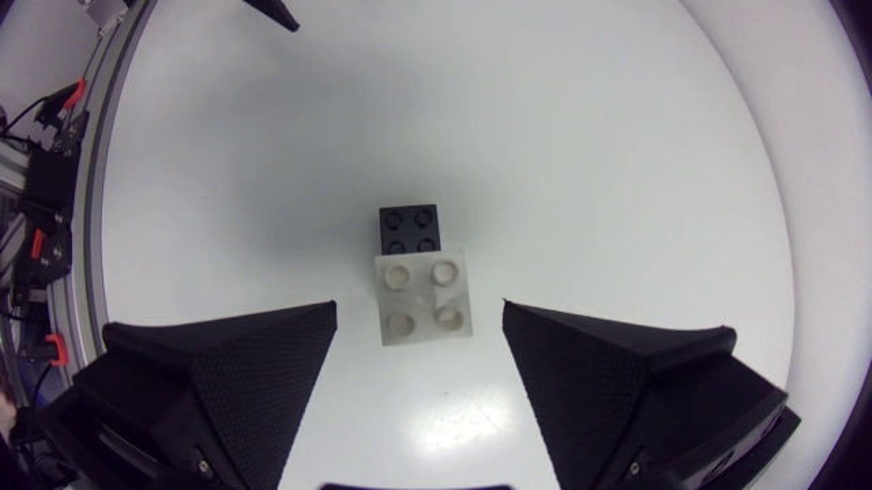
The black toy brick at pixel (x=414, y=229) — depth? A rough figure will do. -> Roughly 0.17m from the viewpoint.
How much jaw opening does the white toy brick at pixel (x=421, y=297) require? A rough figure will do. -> That'd be about 0.03m.
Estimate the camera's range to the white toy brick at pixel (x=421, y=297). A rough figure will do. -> I'd estimate 0.10m.
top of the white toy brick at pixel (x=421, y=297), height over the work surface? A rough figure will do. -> It reaches 0.08m.
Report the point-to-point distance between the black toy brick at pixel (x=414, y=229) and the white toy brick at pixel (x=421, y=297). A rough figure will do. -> That's roughly 0.07m.
